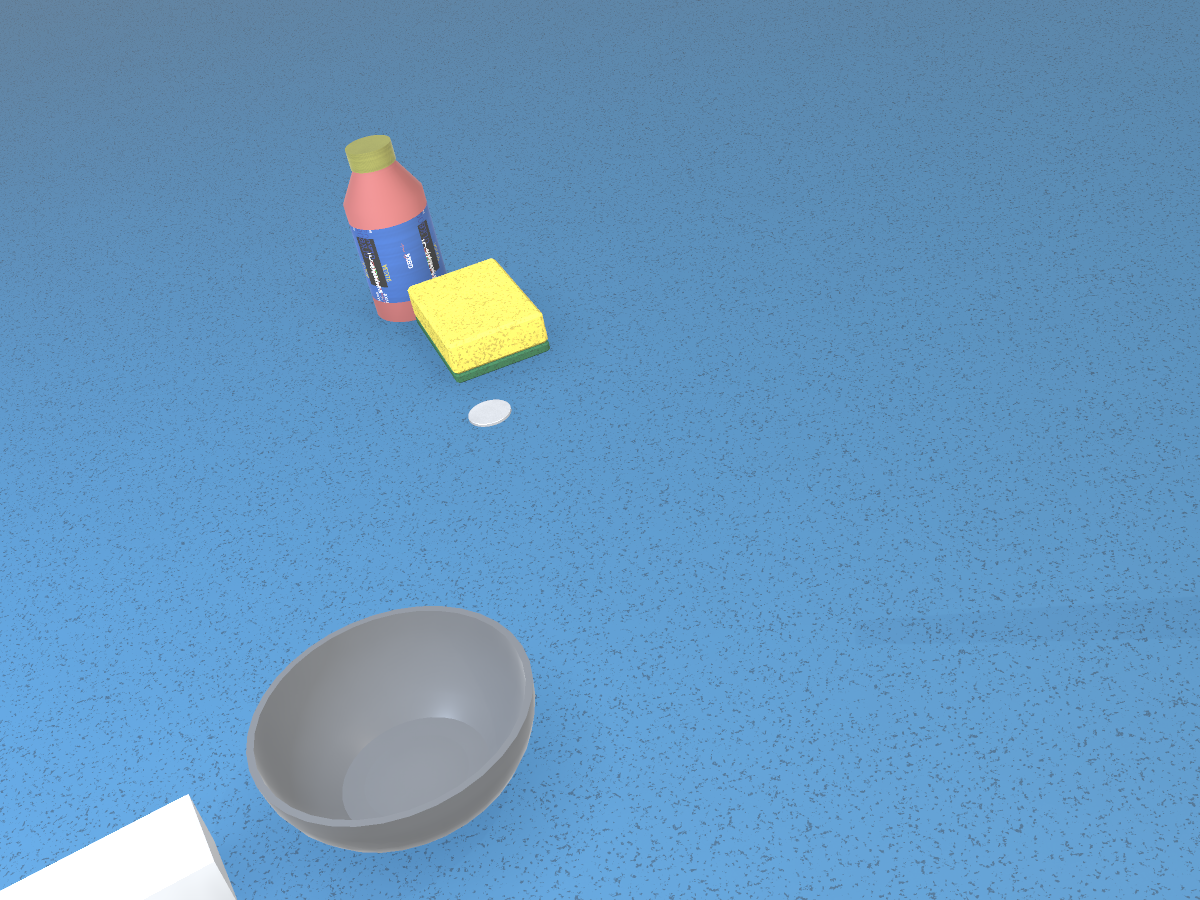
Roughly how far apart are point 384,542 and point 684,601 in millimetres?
172

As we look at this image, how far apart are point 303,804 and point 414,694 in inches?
2.77

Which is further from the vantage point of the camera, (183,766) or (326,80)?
(326,80)

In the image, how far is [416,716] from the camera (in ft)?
1.839

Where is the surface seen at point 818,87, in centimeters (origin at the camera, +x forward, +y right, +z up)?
(108.3, 18.3, 30.4)

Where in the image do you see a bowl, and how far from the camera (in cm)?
(394, 728), 55.8 cm

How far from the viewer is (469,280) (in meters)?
0.845

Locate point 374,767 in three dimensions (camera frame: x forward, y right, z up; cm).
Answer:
(54.3, -9.5, -13.4)

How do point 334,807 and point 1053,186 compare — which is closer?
point 334,807

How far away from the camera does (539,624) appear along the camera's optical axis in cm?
60.3

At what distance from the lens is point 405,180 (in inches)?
32.88

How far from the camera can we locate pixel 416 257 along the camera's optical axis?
85.1 centimetres

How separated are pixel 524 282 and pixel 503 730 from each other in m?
0.422

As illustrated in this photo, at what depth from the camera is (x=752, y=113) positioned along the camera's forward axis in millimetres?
1063

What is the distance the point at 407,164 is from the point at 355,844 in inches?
29.43

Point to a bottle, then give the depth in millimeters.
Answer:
(390, 226), 833 millimeters

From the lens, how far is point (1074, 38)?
3.509 feet

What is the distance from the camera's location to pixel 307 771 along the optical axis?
53.2 cm

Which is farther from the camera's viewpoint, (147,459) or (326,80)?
(326,80)
